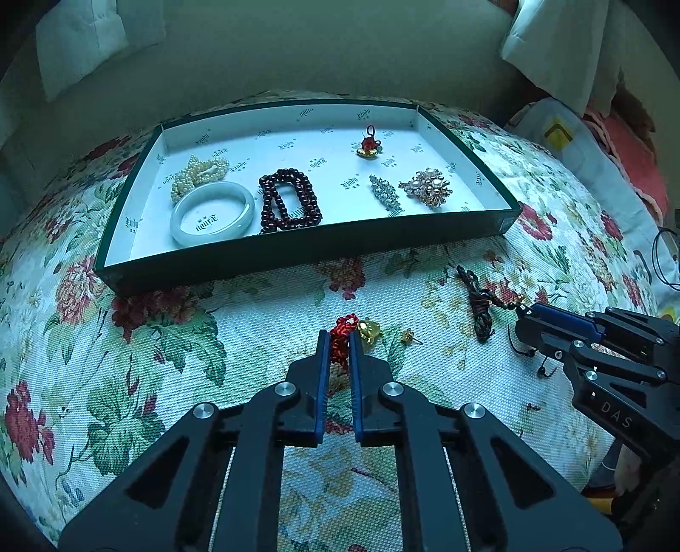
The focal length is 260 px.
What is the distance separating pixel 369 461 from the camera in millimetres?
107

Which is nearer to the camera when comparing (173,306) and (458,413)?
(458,413)

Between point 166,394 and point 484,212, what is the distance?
23.9cm

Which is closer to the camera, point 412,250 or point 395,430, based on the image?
point 395,430

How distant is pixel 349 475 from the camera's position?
102 mm

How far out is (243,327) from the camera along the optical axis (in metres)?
0.141

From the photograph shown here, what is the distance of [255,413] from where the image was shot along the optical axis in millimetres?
67

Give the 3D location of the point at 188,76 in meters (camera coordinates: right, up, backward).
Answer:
(-0.277, 0.363, -0.315)

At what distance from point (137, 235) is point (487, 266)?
28.7cm

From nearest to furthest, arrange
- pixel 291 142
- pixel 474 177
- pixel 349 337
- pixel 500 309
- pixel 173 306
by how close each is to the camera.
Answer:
pixel 349 337
pixel 173 306
pixel 500 309
pixel 474 177
pixel 291 142

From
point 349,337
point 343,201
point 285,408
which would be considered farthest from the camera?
point 343,201

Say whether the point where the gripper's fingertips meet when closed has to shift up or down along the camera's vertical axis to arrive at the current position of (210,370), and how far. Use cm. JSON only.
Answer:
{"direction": "down", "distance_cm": 1.8}

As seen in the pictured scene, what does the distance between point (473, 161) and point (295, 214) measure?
18.9cm

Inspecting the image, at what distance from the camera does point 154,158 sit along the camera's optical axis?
0.205 metres

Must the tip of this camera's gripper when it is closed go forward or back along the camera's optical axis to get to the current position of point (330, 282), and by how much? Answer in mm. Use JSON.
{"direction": "forward", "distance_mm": 33}

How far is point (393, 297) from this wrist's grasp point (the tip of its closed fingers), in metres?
0.051

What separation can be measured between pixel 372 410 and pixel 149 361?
0.133 meters

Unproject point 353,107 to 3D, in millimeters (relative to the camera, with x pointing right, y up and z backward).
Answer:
(17, 204, -273)

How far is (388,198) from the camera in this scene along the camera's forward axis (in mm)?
205

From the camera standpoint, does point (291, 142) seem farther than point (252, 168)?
Yes

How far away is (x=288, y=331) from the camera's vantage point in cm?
14.3

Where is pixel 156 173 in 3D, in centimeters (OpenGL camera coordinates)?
(-19.2, 10.6, -20.9)

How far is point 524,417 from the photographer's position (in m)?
0.120

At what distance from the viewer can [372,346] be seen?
0.144 meters

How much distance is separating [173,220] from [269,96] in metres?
0.315

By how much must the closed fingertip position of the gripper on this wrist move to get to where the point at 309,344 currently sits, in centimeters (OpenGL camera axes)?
(-1.6, -0.4, -1.0)

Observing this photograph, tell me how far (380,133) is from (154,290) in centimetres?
28.9
